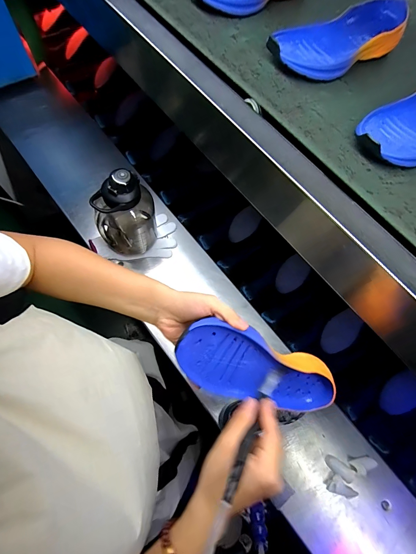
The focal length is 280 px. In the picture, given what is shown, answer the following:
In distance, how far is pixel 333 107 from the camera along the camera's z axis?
0.41 meters

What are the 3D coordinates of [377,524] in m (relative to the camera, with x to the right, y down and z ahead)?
(0.352, 0.513, 0.590)

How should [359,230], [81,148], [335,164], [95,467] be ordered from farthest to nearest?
[81,148] > [335,164] > [359,230] > [95,467]

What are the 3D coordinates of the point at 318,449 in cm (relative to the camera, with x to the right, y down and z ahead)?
(24.1, 37.7, 62.1)

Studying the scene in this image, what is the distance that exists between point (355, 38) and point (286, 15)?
139mm

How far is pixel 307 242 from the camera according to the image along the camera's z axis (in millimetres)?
764

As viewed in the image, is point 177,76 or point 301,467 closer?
point 301,467

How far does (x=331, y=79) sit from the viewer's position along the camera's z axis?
1.401 ft

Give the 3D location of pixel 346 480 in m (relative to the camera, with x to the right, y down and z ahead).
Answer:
(0.286, 0.422, 0.589)

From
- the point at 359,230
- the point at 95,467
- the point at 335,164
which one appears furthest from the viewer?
the point at 335,164

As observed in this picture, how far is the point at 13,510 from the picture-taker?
0.16m

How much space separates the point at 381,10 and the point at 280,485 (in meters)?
0.67

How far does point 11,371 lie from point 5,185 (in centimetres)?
118.1

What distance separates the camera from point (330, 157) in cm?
36.9

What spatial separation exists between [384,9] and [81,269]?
608mm

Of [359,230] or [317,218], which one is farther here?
[317,218]

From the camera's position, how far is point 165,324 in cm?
34.3

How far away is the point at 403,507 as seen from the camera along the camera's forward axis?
24.09 inches

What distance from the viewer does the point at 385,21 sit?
1.514 feet

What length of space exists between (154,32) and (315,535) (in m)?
0.95

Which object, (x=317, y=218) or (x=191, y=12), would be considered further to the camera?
(x=317, y=218)

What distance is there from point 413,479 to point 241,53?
3.090ft

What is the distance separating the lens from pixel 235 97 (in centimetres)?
40.3
